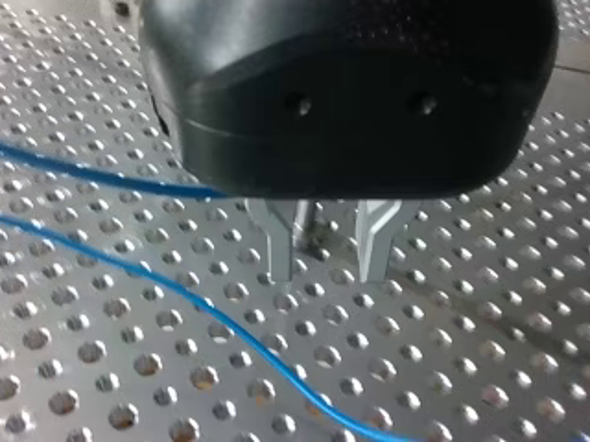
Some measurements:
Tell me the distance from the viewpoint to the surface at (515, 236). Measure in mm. That's 264 millimetres.
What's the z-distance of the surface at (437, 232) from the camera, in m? Maybe 0.260 metres.
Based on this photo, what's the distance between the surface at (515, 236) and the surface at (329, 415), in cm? I'd say 13.2 centimetres.
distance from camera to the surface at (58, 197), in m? Maybe 0.250 metres.
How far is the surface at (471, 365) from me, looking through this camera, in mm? About 210 millimetres.
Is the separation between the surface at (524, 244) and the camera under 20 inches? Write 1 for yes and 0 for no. 1
